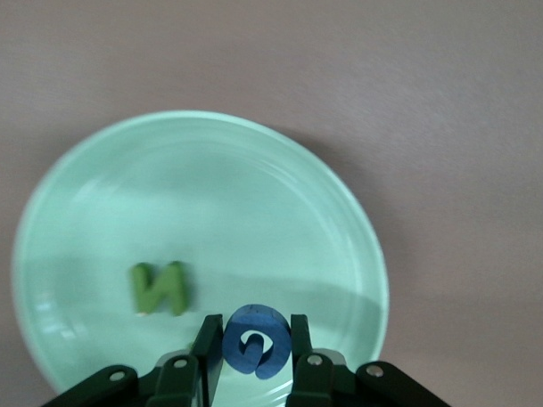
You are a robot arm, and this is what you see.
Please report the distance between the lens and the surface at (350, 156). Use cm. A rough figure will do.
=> roughly 18 centimeters
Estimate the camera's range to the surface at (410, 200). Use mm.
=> roughly 184 millimeters
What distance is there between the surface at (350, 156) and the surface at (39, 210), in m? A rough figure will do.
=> roughly 0.17 meters
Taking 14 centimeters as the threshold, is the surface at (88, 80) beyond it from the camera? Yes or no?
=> yes
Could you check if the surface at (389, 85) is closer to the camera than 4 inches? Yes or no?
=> no
